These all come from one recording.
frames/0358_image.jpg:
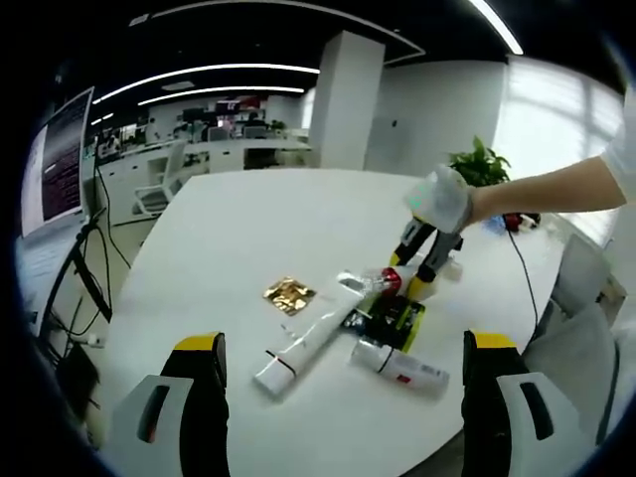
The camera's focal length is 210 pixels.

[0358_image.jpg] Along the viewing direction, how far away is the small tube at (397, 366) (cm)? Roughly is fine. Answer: 20 cm
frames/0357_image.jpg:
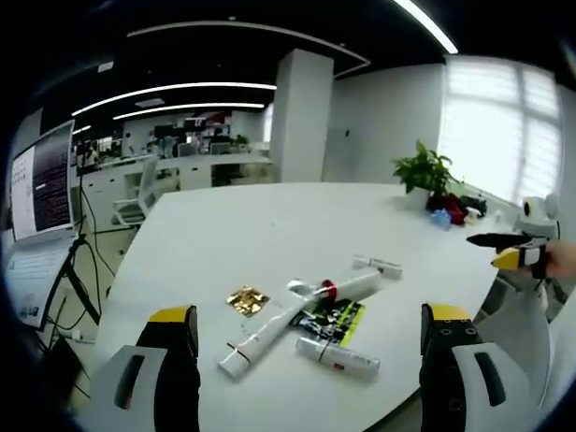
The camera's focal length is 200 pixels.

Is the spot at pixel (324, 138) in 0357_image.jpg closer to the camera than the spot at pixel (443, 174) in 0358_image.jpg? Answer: no
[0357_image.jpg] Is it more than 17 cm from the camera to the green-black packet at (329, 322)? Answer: yes
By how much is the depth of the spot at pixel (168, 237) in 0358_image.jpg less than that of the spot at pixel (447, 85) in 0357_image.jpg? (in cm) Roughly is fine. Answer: 102 cm
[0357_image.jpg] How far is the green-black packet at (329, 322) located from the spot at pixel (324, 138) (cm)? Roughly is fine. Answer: 300 cm
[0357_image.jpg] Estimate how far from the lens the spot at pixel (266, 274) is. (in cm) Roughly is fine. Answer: 42 cm
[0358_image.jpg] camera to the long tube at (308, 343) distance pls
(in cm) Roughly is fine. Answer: 22 cm
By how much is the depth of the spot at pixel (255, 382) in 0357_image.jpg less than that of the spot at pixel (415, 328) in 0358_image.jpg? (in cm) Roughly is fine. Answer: 9 cm
